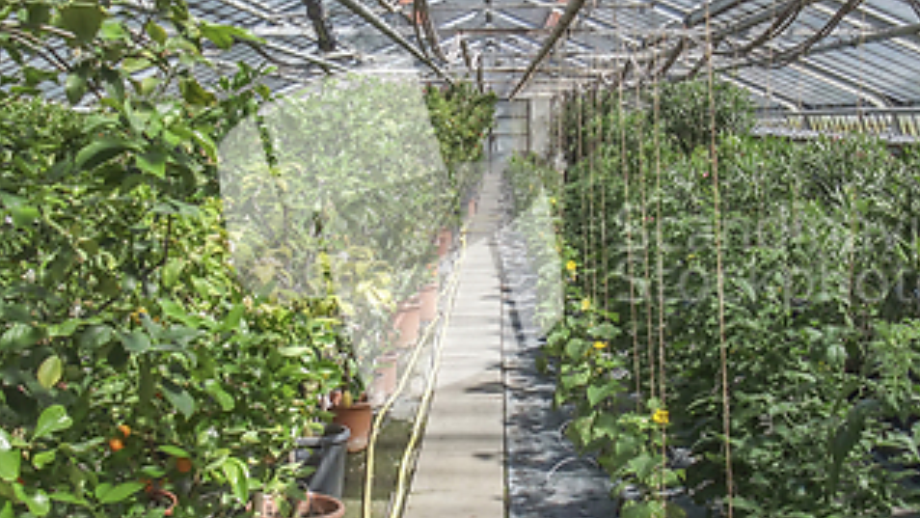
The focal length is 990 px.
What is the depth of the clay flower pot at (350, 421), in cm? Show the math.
Opposite edges: (355, 401), (355, 453)
Real size ≈ 23.3 cm
Apparent size = 453 − 401 = 52 px
Depth = focal length × real size ÷ apparent size = 990 × 23.3 ÷ 52 = 443.6 cm
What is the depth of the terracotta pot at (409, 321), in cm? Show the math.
Opposite edges: (406, 300), (409, 348)
Real size ≈ 30.4 cm
Apparent size = √((409 − 406)² + (348 − 300)²) = 48 px
Depth = focal length × real size ÷ apparent size = 990 × 30.4 ÷ 48 = 627.0 cm
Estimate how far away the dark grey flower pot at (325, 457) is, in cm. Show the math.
Opposite edges: (332, 423), (332, 497)
Real size ≈ 27.5 cm
Apparent size = 497 − 423 = 74 px
Depth = focal length × real size ÷ apparent size = 990 × 27.5 ÷ 74 = 367.9 cm
